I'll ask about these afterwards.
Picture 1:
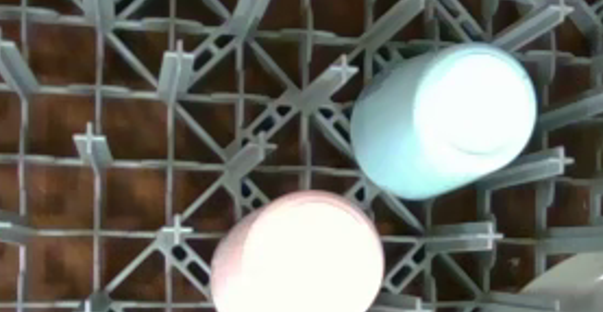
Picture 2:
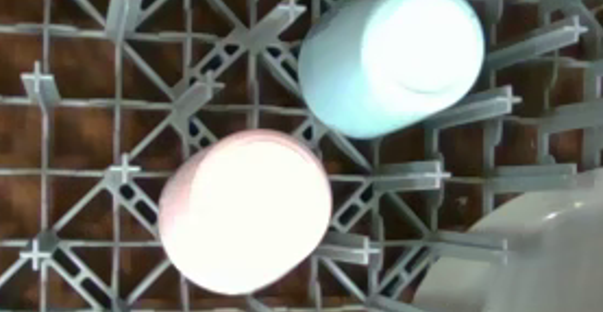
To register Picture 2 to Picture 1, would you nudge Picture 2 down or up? down
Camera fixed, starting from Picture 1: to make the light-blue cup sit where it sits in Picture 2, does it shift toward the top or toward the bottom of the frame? toward the top
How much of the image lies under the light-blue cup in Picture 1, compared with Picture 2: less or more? less
